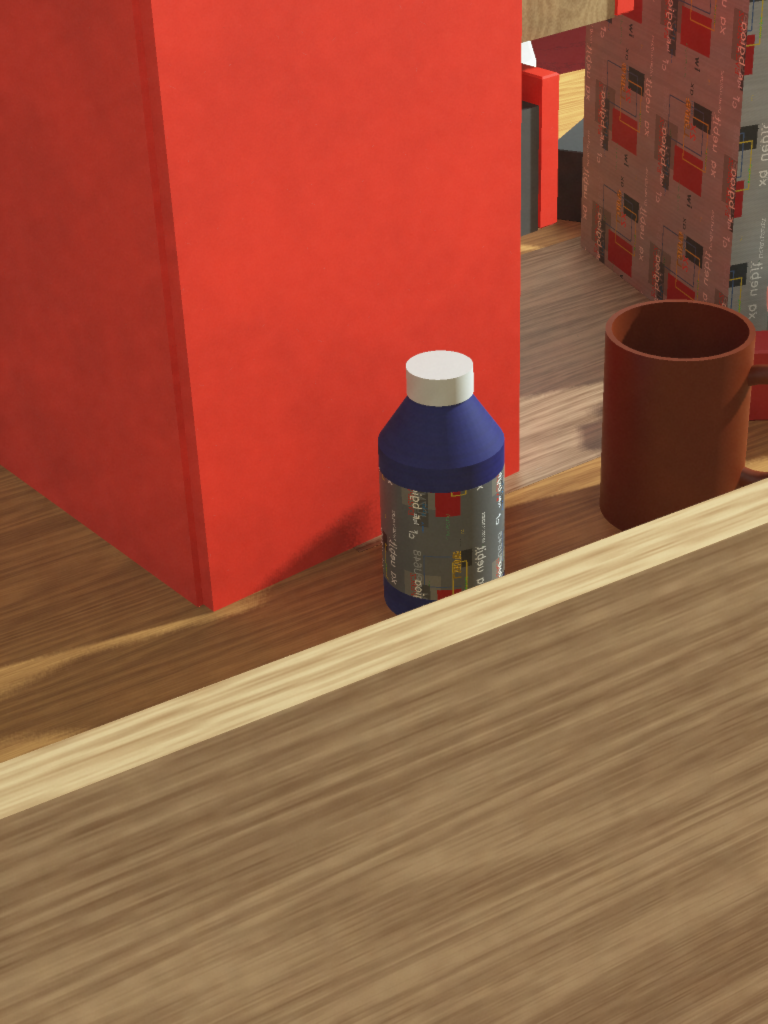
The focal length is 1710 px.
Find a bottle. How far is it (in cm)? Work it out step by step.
Position in the image: (440, 486)
Endpoints: (379, 483), (504, 483)
Apparent size = 504 - 379 = 125 px
True size: about 5.7 cm
Depth = focal length * true size / apparent size = 1710 * 5.7 / 125 = 78.0 cm
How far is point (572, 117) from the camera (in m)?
1.446
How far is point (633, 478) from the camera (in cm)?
84.4
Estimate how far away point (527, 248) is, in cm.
119.6
